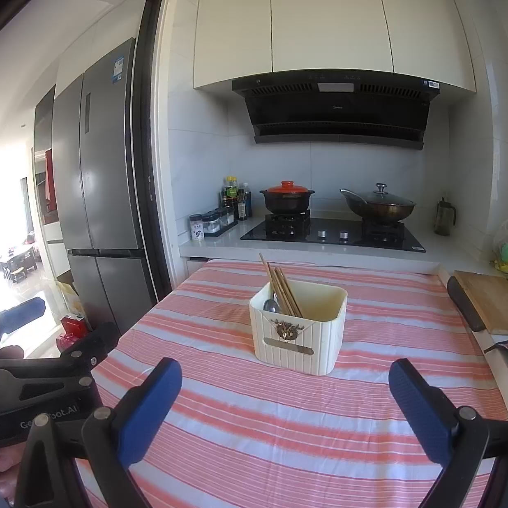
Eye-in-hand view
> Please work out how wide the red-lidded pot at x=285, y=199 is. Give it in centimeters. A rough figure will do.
20 cm
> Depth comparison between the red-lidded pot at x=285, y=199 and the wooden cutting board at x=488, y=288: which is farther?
The red-lidded pot
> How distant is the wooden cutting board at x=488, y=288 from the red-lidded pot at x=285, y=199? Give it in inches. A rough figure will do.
34 in
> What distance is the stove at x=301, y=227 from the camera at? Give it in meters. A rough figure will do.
1.09 m
